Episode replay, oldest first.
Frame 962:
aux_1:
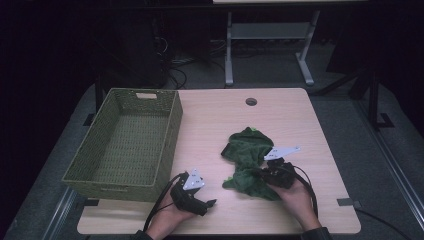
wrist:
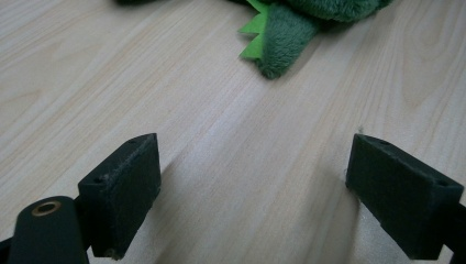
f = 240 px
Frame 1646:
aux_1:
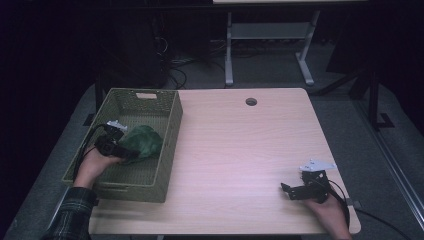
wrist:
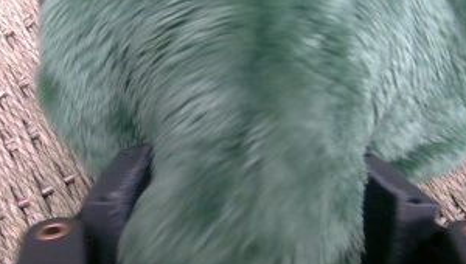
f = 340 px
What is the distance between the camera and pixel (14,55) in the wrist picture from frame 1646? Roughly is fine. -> roughly 152 mm
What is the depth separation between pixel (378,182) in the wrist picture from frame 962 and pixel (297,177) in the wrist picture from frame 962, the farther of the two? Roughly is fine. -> roughly 29 mm
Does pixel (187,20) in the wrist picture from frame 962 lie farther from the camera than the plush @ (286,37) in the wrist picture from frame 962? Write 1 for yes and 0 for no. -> 1
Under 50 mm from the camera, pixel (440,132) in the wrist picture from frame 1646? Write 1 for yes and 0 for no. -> 0
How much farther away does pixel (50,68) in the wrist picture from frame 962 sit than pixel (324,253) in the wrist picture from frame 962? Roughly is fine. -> roughly 43 mm
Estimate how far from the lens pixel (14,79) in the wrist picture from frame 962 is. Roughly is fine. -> roughly 130 mm
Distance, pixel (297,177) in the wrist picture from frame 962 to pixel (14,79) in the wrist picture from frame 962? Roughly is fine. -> roughly 158 mm
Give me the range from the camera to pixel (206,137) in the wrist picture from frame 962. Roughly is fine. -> roughly 114 mm
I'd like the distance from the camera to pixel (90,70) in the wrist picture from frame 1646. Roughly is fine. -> roughly 94 mm
